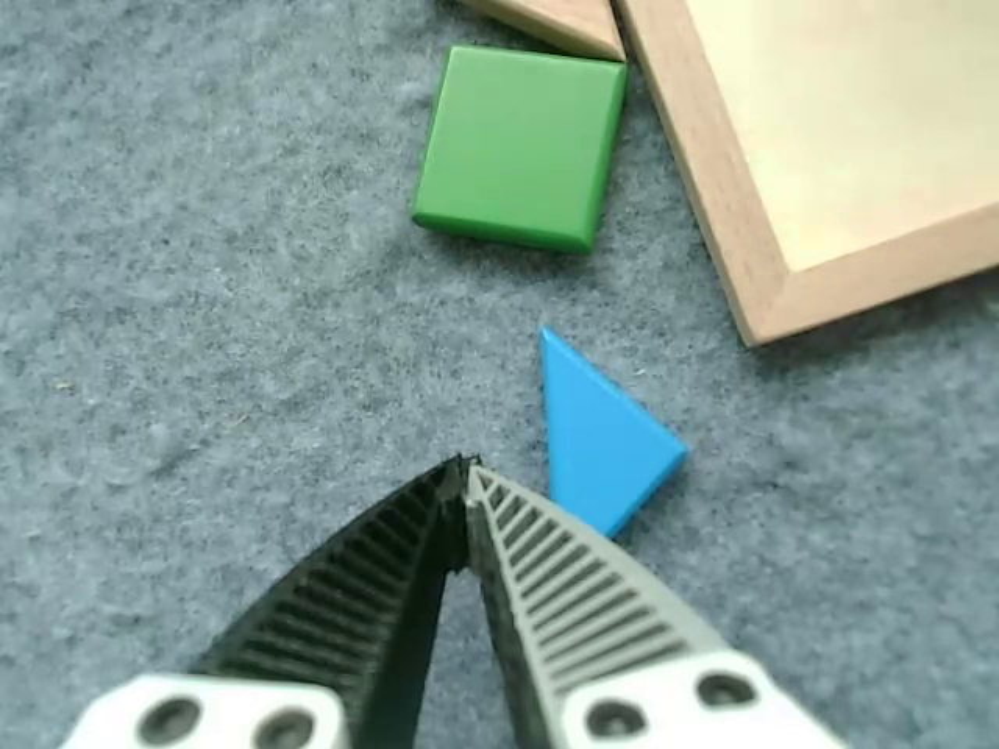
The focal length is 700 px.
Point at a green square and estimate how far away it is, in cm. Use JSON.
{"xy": [523, 144], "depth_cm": 13.2}
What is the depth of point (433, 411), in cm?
14.1
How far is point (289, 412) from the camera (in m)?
0.15
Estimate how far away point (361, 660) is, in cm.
8.0
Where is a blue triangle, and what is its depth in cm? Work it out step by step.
Location: (601, 439)
Opposite edges: (549, 468), (617, 388)
Size in pixels = √((617 − 549)² + (468 − 388)²) = 105 px
Physical size ≈ 1.9 cm
Distance from the camera = focal length × physical size ÷ size in pixels = 700 × 1.9 ÷ 105 = 12.7 cm
